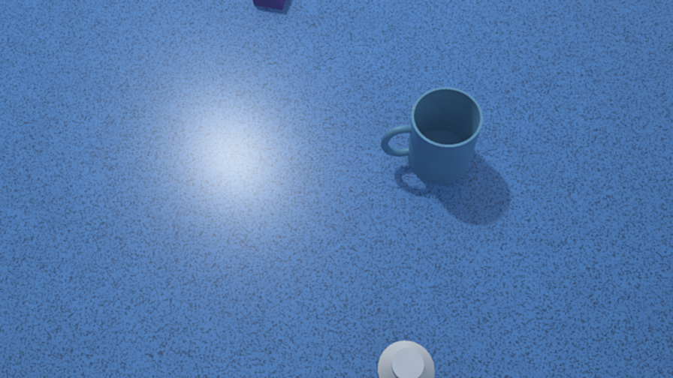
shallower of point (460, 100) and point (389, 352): point (389, 352)
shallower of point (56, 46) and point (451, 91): point (451, 91)
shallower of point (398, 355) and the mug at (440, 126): point (398, 355)
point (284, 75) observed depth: 828 mm
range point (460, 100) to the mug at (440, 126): 71 mm
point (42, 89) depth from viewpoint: 846 mm
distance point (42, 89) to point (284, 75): 364 mm
